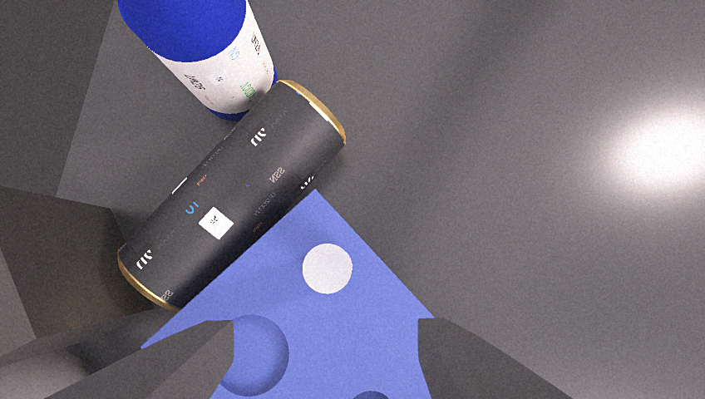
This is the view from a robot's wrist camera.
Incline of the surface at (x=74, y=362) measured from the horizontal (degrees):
84
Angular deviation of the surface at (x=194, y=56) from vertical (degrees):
0
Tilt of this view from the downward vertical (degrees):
8
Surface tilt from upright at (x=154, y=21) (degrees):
25
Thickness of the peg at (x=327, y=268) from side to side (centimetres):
1.8
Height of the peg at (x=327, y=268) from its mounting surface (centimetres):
4.7
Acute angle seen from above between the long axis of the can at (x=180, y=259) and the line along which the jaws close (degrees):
48
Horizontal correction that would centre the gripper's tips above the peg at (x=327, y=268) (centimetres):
2.2
